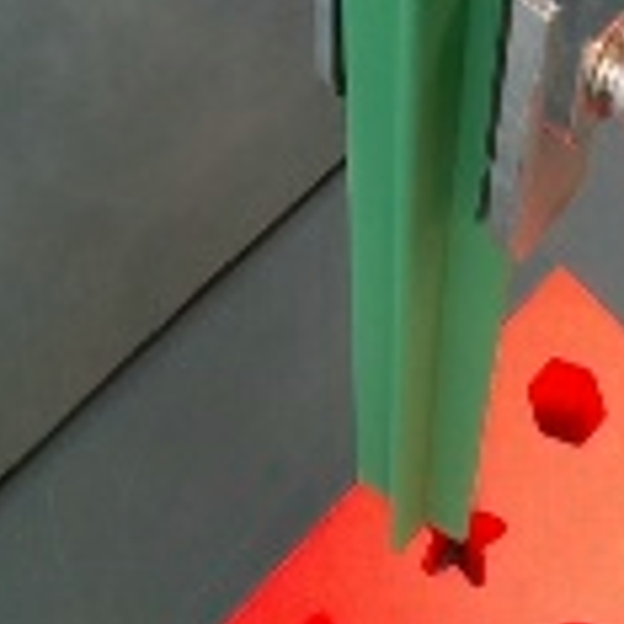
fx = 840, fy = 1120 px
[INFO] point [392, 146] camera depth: 15.2 centimeters
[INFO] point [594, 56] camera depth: 10.8 centimeters
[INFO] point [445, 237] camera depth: 16.4 centimeters
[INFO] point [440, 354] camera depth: 18.8 centimeters
